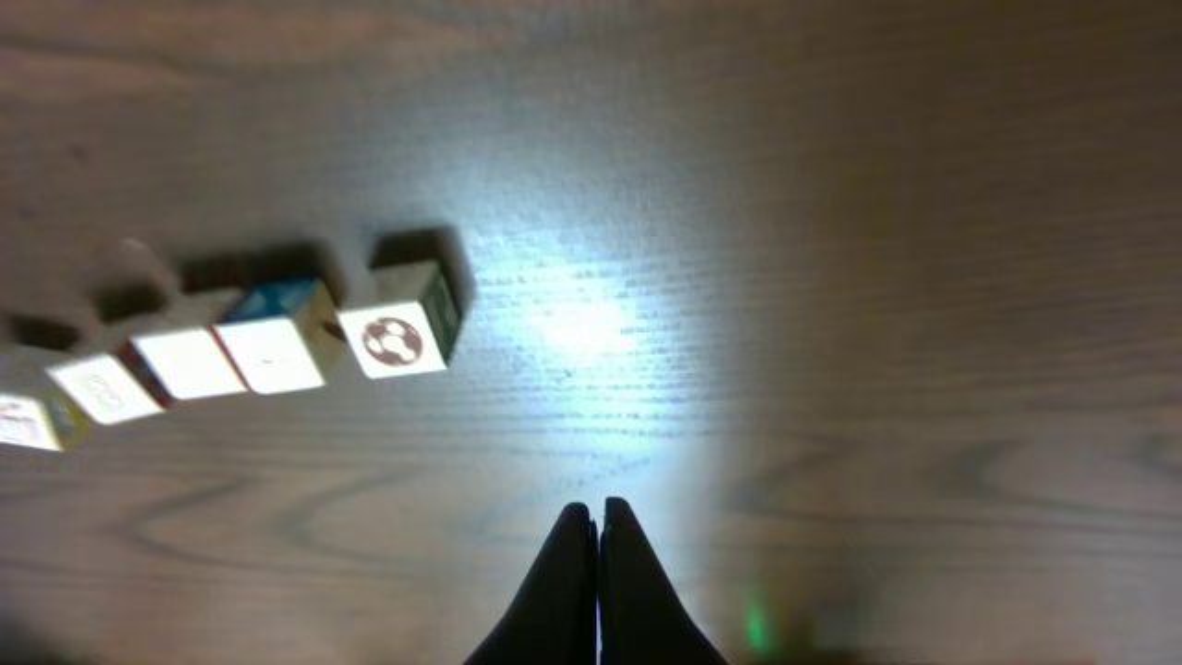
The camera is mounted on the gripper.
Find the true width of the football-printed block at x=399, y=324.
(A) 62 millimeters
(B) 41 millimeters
B
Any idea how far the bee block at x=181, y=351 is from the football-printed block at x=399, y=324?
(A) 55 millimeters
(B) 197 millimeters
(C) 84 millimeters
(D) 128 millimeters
C
